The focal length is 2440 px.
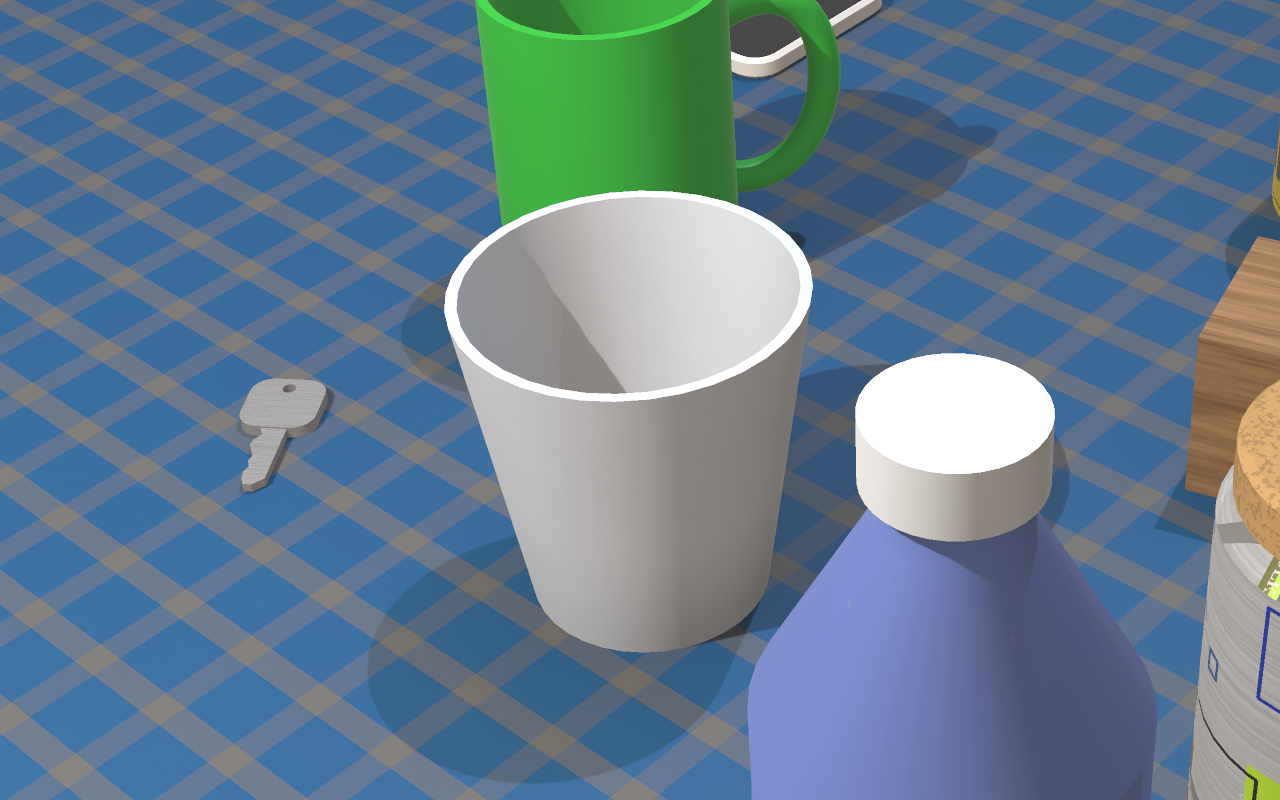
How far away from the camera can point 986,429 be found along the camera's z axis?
14.38 inches

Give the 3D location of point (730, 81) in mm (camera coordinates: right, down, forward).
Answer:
(27, -93, 716)

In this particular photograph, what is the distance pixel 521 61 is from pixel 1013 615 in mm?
349

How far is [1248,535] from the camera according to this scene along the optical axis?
1.597ft

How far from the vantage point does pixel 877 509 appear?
37.0 centimetres

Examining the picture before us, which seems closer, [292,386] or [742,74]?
[292,386]

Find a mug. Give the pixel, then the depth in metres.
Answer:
(635, 97), 0.685 metres

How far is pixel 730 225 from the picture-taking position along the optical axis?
2.036ft

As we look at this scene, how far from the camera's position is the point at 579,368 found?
646 millimetres

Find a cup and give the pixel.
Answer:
[638, 471]

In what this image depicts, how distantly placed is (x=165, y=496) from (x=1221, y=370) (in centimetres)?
29.2

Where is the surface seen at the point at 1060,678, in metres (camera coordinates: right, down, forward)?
(0.065, 0.043, 0.379)

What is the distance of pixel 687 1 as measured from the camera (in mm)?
732

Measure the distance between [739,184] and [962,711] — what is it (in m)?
0.395

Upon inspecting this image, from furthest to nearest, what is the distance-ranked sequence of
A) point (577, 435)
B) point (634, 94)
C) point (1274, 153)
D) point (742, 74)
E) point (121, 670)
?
point (742, 74) → point (1274, 153) → point (634, 94) → point (121, 670) → point (577, 435)

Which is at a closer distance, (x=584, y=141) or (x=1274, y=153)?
(x=584, y=141)

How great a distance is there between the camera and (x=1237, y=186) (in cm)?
77.8

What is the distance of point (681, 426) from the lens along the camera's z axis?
1.858 ft

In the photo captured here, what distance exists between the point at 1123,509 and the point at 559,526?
16.1 cm
